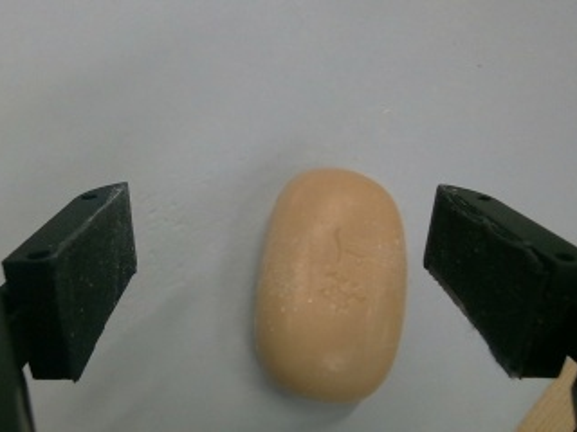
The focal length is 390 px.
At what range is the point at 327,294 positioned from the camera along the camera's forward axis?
0.143 meters

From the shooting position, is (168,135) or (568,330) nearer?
(568,330)

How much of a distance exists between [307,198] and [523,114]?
5.86 inches

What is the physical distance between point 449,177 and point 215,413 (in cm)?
15.4

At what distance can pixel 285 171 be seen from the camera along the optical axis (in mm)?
183

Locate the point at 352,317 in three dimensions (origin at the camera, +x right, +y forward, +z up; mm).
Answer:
(23, 142, -36)

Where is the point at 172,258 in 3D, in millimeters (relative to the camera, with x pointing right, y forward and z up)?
(-49, 160, -18)

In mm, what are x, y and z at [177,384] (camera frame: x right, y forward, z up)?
(-42, 146, -64)

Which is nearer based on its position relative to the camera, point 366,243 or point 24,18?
point 366,243

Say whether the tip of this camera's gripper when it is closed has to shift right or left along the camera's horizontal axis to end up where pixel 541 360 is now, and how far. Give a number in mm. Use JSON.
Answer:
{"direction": "right", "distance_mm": 51}

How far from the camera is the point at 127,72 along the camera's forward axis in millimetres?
181

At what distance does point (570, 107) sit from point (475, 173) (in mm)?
82

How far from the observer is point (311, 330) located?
0.456ft

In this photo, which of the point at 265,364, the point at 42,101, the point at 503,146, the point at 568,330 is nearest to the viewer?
the point at 568,330

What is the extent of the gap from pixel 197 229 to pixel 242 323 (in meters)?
0.044

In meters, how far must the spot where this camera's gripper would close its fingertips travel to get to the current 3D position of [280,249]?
0.045

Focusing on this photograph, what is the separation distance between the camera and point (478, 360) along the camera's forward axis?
176 mm

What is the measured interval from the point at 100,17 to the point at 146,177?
9.1 cm

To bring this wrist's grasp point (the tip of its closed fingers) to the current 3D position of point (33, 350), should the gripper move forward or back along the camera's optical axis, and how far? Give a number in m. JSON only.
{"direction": "back", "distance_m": 0.041}

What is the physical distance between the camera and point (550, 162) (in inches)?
8.64

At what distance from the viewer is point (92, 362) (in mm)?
141

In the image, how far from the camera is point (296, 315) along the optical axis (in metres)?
0.140

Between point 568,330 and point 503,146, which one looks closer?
point 568,330

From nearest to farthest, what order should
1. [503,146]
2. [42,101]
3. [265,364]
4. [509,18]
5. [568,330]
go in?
[568,330] → [265,364] → [42,101] → [503,146] → [509,18]

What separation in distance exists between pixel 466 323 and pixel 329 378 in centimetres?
7.8

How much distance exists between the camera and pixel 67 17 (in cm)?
18.3

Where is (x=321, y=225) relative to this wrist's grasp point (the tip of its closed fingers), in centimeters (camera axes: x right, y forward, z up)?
(1.7, 4.3, -0.8)
